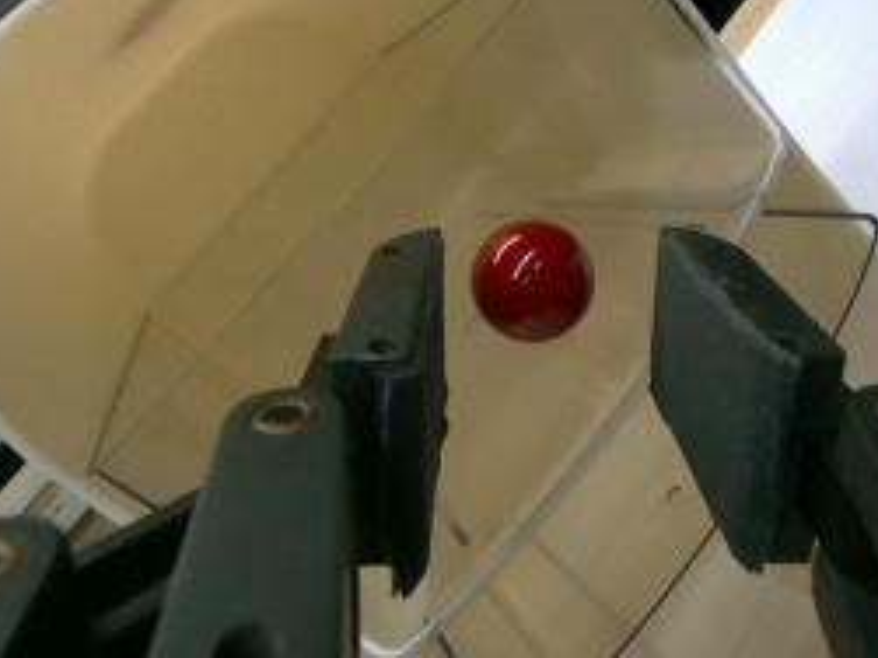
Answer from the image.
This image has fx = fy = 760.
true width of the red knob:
14 mm
